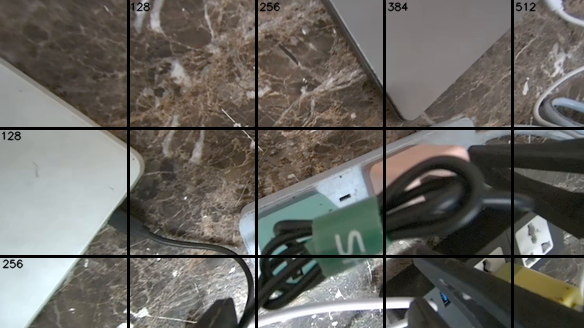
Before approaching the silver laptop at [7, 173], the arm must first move 15.1 cm to the left and 2.7 cm up.
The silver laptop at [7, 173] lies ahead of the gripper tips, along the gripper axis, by 5.0 cm.
